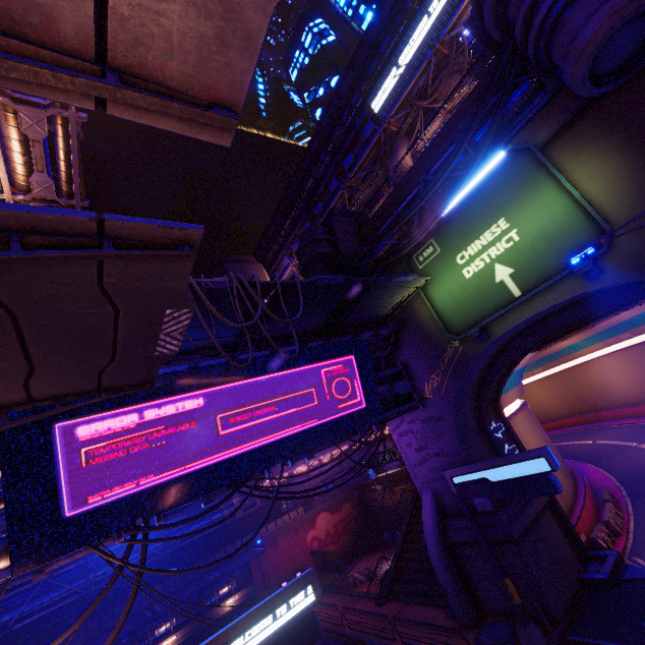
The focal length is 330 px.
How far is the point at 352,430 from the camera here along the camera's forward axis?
15.5m

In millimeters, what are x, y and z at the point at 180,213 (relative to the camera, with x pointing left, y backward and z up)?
(32758, -74943, 25231)

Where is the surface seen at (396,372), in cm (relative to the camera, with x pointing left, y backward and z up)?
(-447, -1976, -305)

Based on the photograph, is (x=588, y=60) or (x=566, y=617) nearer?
(x=588, y=60)

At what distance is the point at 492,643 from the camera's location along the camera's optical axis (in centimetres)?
1350

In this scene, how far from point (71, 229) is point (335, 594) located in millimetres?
34436

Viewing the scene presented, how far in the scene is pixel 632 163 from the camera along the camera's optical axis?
11.4m

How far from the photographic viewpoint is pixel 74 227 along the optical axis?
2.67m

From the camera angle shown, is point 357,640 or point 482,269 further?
point 357,640

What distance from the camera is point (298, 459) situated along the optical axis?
563 inches

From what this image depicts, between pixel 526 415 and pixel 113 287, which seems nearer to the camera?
pixel 113 287

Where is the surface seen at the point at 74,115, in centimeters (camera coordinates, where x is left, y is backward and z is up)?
(861, -1126, 719)

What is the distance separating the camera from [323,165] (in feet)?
149

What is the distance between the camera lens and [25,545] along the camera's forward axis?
27.8ft

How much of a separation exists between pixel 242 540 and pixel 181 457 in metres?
25.2

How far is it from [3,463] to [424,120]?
45559 mm

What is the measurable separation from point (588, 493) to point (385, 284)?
22.6m

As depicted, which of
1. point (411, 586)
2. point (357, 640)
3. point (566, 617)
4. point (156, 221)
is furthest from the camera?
point (411, 586)

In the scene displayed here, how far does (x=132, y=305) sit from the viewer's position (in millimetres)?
3809

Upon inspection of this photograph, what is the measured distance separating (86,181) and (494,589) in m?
75.1

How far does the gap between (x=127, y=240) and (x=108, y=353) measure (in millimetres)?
2307

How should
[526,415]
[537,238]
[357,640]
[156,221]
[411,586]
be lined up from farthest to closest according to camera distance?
[526,415]
[411,586]
[357,640]
[537,238]
[156,221]

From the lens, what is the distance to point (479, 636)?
1555cm
